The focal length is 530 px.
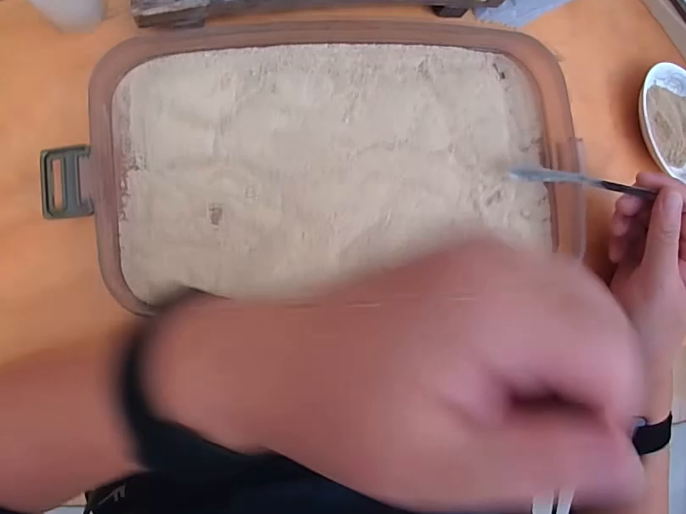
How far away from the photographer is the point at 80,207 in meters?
0.255

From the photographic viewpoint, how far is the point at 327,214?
0.303m

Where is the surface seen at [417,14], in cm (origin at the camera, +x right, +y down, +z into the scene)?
(5.7, -15.9, 32.0)

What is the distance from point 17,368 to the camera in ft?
0.677

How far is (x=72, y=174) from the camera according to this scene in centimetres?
25.4

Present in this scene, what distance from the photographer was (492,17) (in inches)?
12.82

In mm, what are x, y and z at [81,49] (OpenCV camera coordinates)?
(-155, -136, 282)

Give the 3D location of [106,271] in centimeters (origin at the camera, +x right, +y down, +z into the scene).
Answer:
(-12.7, 0.7, 26.3)

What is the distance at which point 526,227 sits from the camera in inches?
12.96

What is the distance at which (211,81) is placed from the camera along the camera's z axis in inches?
11.55

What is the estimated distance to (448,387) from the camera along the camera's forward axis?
122mm

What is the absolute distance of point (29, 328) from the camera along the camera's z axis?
0.930ft
